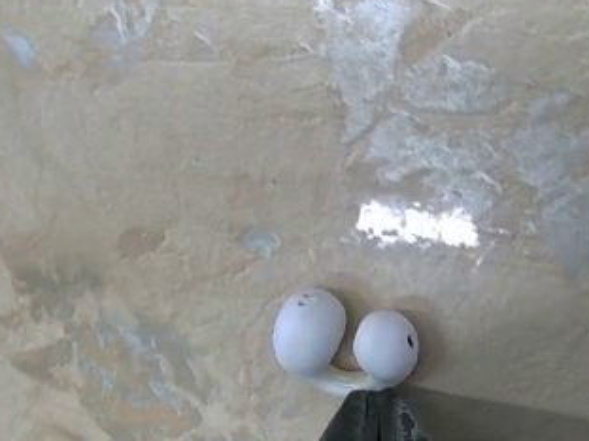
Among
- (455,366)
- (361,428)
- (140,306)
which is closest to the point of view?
(361,428)

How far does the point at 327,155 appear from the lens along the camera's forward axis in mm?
144

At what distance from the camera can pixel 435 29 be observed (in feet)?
0.423

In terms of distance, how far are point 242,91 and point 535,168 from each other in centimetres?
5.9

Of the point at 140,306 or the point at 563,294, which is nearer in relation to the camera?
the point at 563,294

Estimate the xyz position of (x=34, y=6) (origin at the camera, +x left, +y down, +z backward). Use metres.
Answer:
(0.054, -0.045, -0.172)

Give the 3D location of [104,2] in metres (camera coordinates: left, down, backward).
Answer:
(0.038, -0.043, -0.162)

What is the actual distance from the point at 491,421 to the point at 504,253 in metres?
0.034

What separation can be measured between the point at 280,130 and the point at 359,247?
27mm

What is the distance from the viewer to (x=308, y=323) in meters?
0.143

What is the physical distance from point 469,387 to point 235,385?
0.055 m

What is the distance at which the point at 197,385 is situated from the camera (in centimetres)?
17.3

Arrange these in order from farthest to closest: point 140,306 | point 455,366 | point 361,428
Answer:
point 140,306, point 455,366, point 361,428

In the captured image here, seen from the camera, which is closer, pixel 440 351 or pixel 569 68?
pixel 569 68

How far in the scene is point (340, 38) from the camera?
13.8cm

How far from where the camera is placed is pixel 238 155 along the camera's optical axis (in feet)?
0.505

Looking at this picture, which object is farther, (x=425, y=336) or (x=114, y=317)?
(x=114, y=317)

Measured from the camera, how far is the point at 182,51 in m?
0.156

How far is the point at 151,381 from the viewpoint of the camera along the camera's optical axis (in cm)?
17.9

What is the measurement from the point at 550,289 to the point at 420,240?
0.026 metres

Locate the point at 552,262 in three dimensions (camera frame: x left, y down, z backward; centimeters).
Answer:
(-4.5, 0.7, -12.6)

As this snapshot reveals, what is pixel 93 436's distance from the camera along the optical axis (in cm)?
19.4
